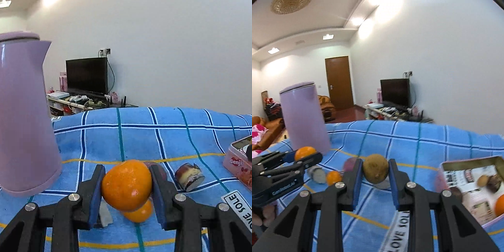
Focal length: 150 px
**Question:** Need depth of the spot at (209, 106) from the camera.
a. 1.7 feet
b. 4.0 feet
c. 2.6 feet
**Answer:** b.

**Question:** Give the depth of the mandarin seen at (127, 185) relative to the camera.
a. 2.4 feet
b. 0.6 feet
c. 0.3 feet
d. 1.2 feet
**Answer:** c.

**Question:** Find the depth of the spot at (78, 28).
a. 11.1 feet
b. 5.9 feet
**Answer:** b.

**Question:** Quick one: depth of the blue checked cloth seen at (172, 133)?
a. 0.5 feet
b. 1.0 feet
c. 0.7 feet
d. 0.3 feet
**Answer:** b.

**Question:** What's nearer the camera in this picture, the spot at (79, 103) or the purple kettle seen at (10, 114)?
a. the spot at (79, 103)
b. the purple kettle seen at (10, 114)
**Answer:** b.

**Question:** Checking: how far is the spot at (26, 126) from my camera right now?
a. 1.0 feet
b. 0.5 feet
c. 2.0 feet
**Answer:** b.

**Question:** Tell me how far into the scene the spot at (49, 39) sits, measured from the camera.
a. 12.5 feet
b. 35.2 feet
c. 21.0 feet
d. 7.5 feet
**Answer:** d.

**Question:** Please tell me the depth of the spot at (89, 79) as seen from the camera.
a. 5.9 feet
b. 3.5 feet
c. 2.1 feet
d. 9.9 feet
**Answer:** a.

